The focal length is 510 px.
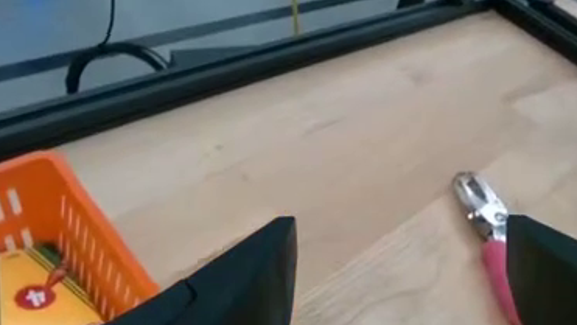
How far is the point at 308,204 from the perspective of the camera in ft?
1.05

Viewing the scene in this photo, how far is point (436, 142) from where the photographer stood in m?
0.39

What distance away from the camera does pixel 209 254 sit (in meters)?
0.28

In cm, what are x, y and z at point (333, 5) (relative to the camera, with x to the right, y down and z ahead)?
(21.4, -73.2, 231.6)

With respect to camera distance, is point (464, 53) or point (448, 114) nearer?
point (448, 114)

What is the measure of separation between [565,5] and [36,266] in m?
0.68

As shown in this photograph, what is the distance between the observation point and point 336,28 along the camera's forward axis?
441mm

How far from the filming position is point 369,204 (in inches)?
12.97

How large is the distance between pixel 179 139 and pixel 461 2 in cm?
36.1

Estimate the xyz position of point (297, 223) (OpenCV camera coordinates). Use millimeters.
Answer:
(7, 36, 308)

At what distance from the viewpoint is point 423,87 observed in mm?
435

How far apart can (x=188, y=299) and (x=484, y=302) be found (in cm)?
26.2

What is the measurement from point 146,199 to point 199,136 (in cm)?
6.3

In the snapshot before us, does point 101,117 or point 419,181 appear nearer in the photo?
point 101,117

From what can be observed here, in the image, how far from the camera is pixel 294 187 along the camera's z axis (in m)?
0.33

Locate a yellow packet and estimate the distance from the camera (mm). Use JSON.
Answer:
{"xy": [24, 288], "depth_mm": 231}

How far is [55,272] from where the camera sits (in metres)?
0.24

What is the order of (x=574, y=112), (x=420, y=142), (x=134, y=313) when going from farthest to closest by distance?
(x=574, y=112), (x=420, y=142), (x=134, y=313)
